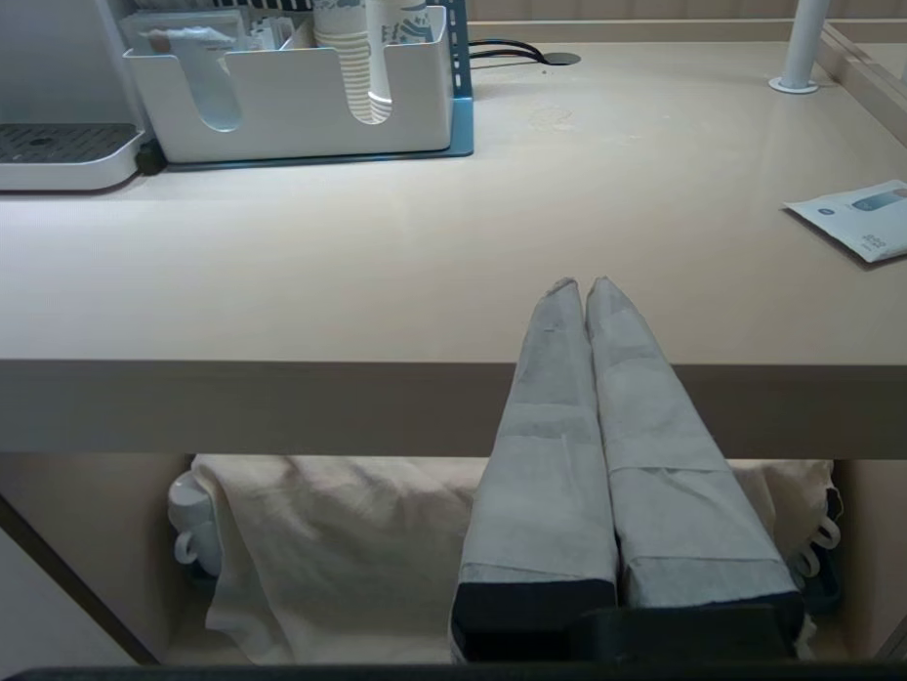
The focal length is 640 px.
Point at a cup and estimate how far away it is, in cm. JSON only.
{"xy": [399, 24], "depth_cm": 55.9}
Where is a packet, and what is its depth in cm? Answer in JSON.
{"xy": [886, 218], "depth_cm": 50.8}
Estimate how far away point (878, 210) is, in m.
0.518
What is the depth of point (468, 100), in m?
0.730
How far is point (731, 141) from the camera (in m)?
0.642
